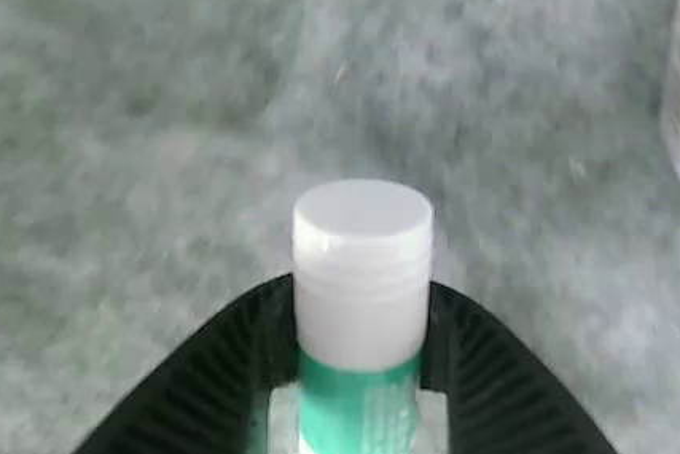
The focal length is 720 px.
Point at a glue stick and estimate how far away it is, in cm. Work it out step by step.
Position in the image: (370, 383)
Endpoints: (300, 373), (418, 373)
Span in pixels = 418 - 300 = 118 px
Physical span: about 1.9 cm
Depth = focal length * physical span / span in pixels = 720 * 1.9 / 118 = 11.6 cm
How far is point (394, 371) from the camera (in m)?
0.115
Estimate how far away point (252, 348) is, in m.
0.108
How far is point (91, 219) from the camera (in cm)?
14.7
